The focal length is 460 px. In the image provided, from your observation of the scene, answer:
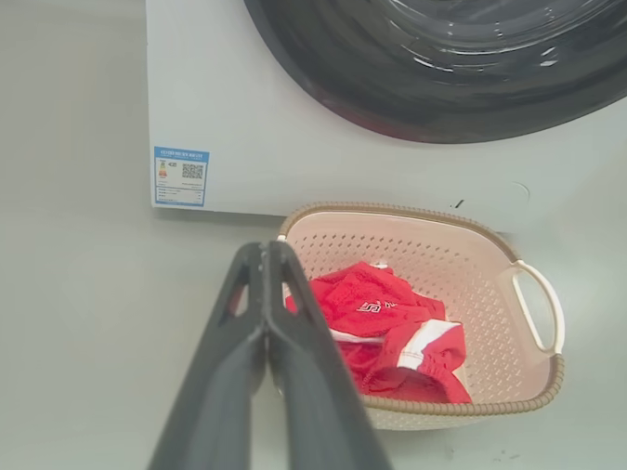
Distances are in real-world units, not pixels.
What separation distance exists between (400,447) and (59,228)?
0.50m

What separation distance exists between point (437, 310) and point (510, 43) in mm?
339

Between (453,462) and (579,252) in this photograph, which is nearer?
(453,462)

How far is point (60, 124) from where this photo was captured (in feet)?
2.29

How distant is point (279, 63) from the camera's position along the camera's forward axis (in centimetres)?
44.8

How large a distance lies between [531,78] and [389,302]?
11.15 inches

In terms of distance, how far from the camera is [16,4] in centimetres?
88.6

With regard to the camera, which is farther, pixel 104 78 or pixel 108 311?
pixel 104 78

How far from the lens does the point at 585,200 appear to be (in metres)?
0.92

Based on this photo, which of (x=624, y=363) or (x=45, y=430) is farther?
(x=624, y=363)

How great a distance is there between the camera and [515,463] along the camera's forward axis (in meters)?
0.55

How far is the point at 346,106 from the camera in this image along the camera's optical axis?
466 mm

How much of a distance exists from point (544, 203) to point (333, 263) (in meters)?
0.34

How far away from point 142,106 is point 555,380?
71.4cm

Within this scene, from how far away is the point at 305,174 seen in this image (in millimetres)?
583

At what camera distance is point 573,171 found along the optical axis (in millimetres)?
645

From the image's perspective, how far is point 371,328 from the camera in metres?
0.52

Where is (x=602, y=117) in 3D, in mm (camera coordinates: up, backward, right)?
(142, -568, 347)

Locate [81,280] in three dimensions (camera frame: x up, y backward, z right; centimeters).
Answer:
(-5.7, -54.4, -28.7)

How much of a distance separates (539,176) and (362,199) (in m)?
0.24

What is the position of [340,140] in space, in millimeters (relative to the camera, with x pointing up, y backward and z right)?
(112, -544, 32)
